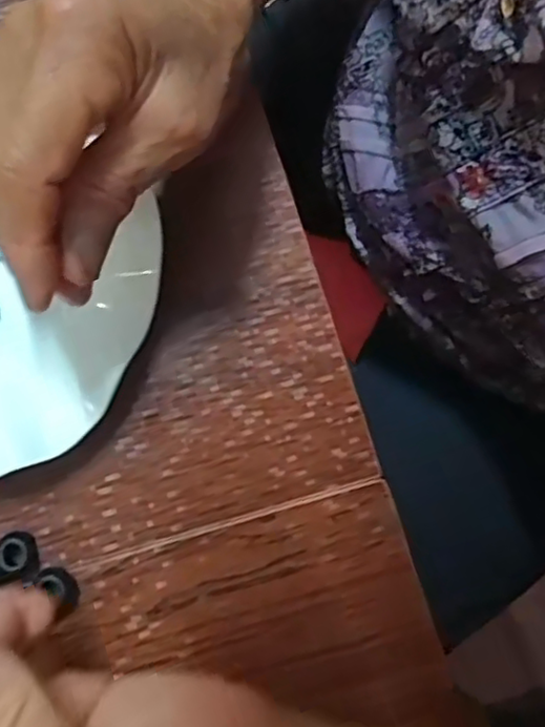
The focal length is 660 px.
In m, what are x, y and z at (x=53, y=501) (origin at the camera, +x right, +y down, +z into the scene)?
(-0.089, 0.054, 0.272)

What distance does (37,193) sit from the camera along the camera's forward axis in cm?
16.6

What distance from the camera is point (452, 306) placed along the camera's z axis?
35.3 cm

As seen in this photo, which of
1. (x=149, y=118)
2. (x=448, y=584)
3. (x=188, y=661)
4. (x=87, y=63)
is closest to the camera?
(x=87, y=63)

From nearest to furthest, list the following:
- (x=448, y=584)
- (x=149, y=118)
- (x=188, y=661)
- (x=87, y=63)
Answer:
(x=87, y=63) → (x=149, y=118) → (x=188, y=661) → (x=448, y=584)

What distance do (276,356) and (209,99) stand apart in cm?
13.0

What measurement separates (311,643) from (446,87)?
0.224 m

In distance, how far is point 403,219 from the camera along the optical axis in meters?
0.340

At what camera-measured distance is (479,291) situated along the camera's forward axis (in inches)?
12.81

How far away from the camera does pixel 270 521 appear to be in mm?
283

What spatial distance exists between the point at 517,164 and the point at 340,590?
18.1cm

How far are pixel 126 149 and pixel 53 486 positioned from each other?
0.150 m

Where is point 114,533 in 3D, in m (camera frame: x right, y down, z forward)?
(-0.064, 0.065, 0.274)

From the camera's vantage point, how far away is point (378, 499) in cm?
28.9

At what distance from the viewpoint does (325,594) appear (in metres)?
0.283

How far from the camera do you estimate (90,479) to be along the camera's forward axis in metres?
0.274

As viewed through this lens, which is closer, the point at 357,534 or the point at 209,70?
the point at 209,70

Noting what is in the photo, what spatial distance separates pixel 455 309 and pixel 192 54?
21.7 centimetres

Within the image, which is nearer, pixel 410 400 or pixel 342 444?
pixel 342 444

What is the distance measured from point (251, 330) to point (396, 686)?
14.3 cm

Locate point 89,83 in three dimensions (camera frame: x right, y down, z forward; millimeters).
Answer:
(-48, -73, 159)

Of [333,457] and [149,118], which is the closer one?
[149,118]

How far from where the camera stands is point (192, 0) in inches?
7.45
